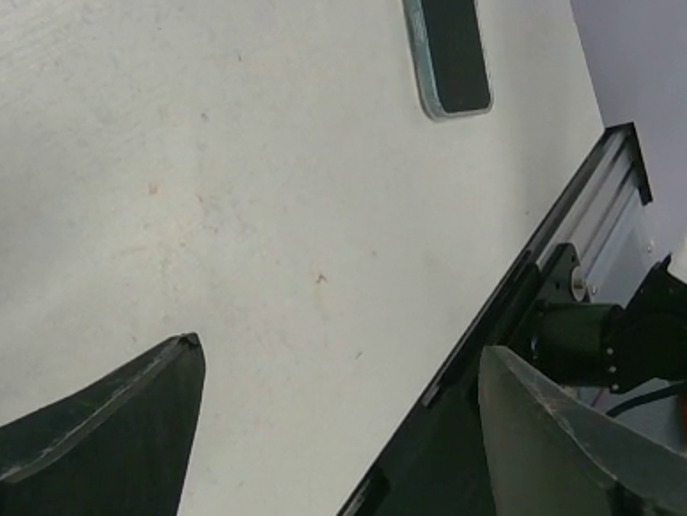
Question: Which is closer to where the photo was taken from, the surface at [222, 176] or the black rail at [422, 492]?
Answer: surface at [222, 176]

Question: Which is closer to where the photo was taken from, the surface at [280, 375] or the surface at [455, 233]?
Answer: surface at [280, 375]

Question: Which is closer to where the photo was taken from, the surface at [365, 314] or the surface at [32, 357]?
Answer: surface at [32, 357]

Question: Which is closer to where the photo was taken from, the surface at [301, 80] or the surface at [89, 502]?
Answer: surface at [89, 502]

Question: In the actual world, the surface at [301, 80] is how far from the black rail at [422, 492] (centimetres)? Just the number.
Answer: 24.8

